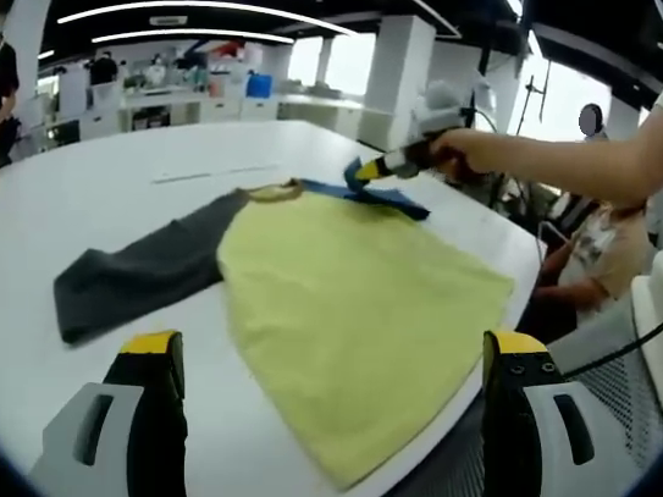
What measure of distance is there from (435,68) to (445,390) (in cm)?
549.5

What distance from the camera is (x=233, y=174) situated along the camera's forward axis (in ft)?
1.65

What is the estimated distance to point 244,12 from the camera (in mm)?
3684

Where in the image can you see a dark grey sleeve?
(139, 272)

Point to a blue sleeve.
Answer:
[377, 194]

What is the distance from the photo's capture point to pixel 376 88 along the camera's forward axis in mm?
3870

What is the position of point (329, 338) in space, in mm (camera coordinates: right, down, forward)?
(-2, 84, 230)

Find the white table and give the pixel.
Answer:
(77, 188)

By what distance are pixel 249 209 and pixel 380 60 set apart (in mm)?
4652

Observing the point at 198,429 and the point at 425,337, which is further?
the point at 425,337

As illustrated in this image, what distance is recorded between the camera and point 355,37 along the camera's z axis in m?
4.24

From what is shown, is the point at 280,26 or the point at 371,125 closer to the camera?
the point at 371,125

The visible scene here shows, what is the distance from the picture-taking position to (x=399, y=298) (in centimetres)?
28.8

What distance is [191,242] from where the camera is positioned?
0.30 meters

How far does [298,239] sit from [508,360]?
0.991 feet

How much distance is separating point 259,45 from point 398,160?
6.96 metres

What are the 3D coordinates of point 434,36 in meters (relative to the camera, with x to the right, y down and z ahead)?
(1.887, -3.785, 3.224)

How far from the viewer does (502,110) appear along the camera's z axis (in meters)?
3.29

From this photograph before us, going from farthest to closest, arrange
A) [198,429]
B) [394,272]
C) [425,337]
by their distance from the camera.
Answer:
1. [394,272]
2. [425,337]
3. [198,429]

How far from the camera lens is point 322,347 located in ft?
0.72
